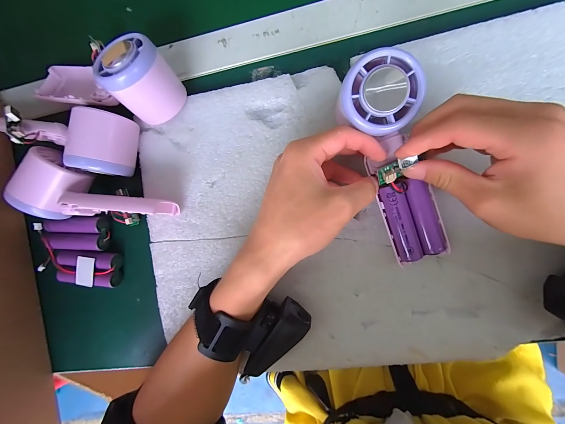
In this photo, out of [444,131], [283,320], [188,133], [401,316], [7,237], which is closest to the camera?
[444,131]

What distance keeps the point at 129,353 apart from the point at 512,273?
0.388 metres

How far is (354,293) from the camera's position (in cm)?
23.1

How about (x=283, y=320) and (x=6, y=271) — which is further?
(x=6, y=271)

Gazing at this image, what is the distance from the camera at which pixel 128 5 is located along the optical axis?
0.274 m

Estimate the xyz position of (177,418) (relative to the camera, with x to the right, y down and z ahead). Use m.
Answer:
(-0.085, 0.167, 0.200)

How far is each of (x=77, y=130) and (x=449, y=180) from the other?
315 mm

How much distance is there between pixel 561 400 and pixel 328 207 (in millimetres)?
1295

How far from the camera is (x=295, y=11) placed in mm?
242

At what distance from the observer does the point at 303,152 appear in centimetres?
17.1

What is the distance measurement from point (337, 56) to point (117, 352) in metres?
0.391

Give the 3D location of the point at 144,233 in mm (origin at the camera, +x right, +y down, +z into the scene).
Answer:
(-145, 23, 261)

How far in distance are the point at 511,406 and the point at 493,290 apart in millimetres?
205

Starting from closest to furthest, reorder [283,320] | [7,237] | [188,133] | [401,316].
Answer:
1. [283,320]
2. [401,316]
3. [188,133]
4. [7,237]

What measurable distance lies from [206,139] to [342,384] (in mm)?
360

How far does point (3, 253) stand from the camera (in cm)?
38.8

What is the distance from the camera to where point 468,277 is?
0.217m

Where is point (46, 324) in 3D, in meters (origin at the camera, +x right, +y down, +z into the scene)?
(-0.274, 0.131, 0.287)

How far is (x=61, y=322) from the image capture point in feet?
0.944

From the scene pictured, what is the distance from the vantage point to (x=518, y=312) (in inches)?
8.24

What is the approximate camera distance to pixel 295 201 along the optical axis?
165mm

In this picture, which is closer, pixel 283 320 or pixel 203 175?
pixel 283 320

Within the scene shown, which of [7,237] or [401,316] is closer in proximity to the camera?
[401,316]
